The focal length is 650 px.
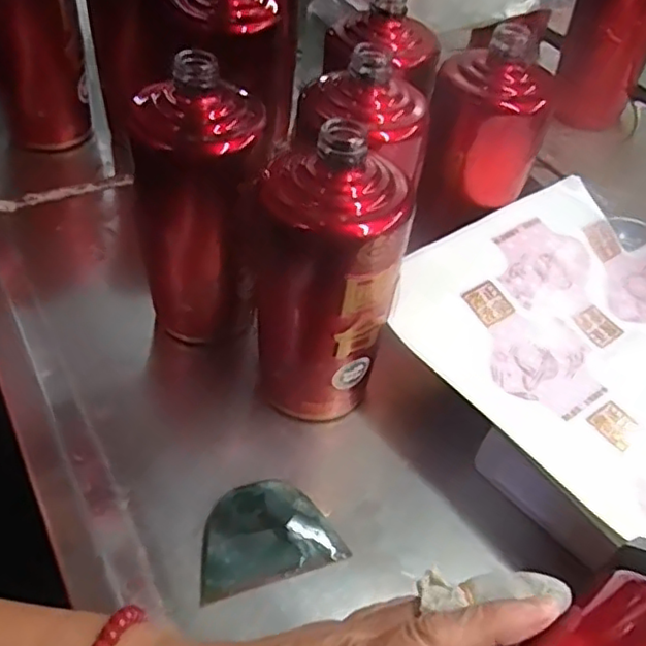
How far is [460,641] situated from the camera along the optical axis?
22.7 centimetres

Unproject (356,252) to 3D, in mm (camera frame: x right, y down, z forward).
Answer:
(17, -36, 334)

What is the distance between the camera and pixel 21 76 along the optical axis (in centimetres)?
56.4

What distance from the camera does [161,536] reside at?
1.239ft

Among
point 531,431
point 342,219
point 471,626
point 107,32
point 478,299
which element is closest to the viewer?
point 471,626

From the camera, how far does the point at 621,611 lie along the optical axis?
0.25 m

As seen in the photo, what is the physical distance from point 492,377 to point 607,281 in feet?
0.50

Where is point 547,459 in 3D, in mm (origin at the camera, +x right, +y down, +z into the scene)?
(128, 78, 372)

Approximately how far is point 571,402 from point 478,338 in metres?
0.07

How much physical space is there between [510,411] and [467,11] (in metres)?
0.34

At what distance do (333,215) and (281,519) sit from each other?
177 millimetres

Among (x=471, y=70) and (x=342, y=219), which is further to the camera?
(x=471, y=70)

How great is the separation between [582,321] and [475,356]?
10.3 cm

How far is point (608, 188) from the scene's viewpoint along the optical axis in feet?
2.05

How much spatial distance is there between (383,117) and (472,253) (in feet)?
0.39

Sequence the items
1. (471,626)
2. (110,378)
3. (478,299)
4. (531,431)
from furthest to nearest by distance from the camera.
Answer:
(110,378)
(478,299)
(531,431)
(471,626)

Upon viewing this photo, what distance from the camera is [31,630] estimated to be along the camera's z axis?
0.853 feet

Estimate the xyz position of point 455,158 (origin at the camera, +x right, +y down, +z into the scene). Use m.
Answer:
(0.096, -0.119, 0.475)

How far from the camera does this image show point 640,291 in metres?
0.49

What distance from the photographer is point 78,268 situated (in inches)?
24.80

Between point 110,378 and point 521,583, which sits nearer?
point 521,583

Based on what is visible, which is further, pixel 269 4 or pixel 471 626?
pixel 269 4

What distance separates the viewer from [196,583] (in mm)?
363
